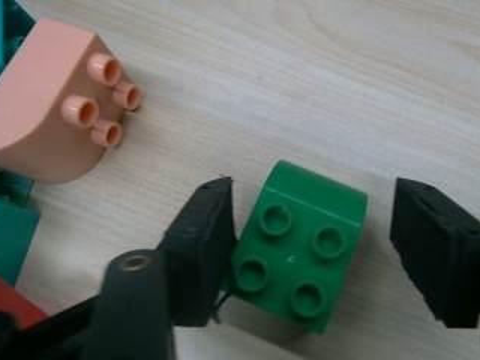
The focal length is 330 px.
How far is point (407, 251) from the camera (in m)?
0.085
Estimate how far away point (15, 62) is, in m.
0.096
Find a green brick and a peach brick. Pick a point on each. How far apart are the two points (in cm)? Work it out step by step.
Green brick: at (302, 243), depth ~ 8.2 cm
Peach brick: at (50, 113), depth ~ 9.3 cm
Gap across the image ~ 8.0 cm
Depth gap = 9.3 - 8.2 = 1.1 cm
Straight-line distance = sqrt(gap across the image**2 + depth gap**2) = sqrt(8.0**2 + 1.1**2) = 8.1 cm
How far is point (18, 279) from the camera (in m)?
0.109
